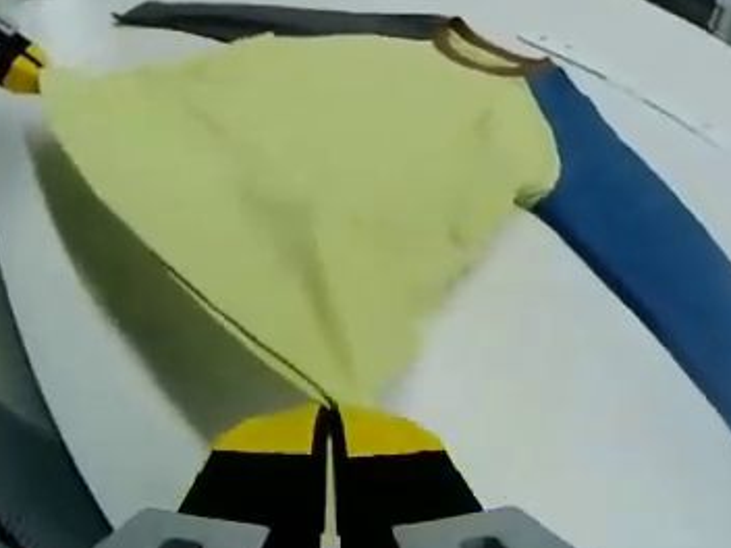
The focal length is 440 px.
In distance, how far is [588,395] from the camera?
0.640ft

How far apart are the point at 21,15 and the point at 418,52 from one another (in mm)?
854

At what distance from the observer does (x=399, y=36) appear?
0.42 m

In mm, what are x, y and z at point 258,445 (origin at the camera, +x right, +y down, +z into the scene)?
(-23, 39, 91)

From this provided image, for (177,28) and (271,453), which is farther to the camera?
(177,28)

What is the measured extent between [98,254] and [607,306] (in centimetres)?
30.6

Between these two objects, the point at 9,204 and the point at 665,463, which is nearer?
the point at 665,463

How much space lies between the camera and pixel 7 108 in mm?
347

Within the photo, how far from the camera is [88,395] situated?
0.599ft

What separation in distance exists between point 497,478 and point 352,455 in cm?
11.4

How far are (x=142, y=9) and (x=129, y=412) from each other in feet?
2.00

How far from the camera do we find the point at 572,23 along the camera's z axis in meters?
0.52

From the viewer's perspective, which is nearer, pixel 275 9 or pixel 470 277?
pixel 470 277

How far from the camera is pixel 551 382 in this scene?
20.0 centimetres

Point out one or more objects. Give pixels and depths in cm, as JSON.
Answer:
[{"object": "thin white strip", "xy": [624, 90], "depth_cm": 39.7}]

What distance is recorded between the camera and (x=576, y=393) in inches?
7.72

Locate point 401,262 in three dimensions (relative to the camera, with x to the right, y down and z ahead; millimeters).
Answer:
(19, -6, 235)

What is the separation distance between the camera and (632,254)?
250mm
